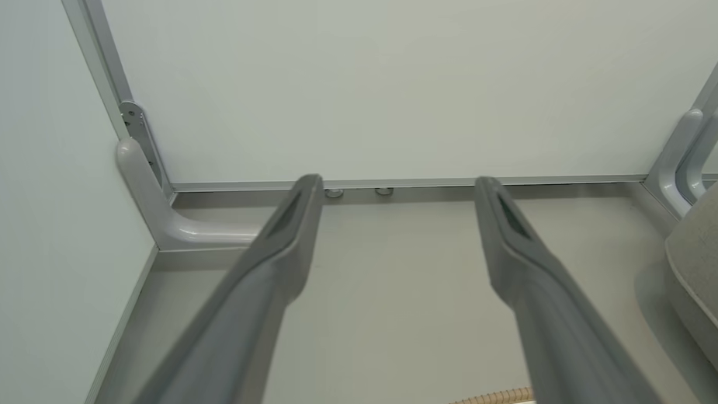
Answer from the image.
distance pixel (553, 228) to pixel (656, 41) (mm): 369
lens-to-pixel (656, 41) distance (mm): 532
distance from pixel (393, 290) to pixel (614, 96) (mm): 497
pixel (125, 67) depth value (mm): 519
pixel (553, 228) camera depth (mm): 722
